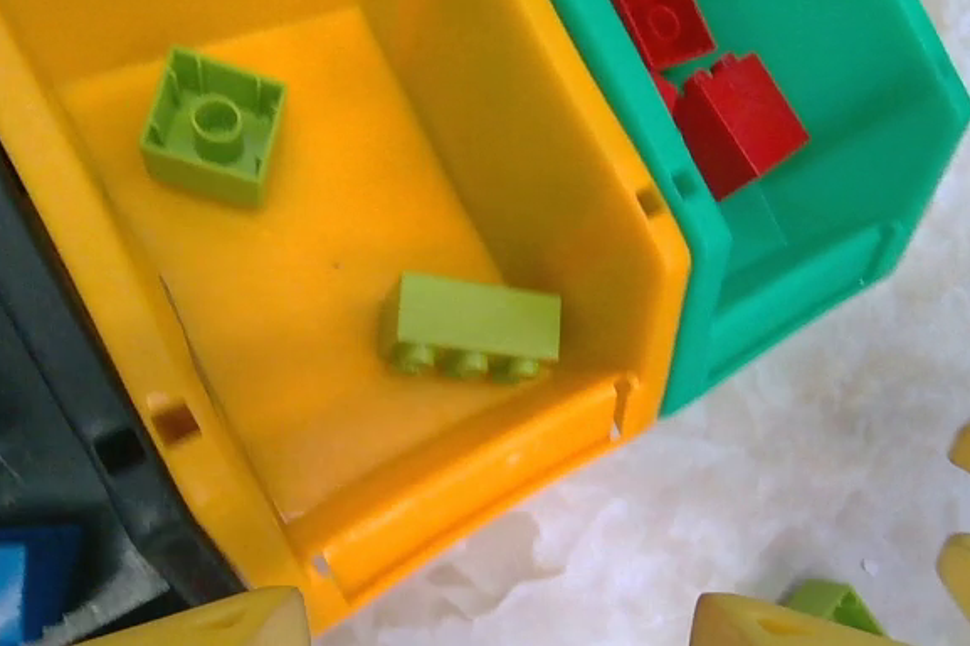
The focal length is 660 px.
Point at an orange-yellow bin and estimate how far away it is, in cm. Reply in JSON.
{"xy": [451, 145], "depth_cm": 21.1}
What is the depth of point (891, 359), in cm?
28.1
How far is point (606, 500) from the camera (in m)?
0.229
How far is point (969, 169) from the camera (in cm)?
31.5
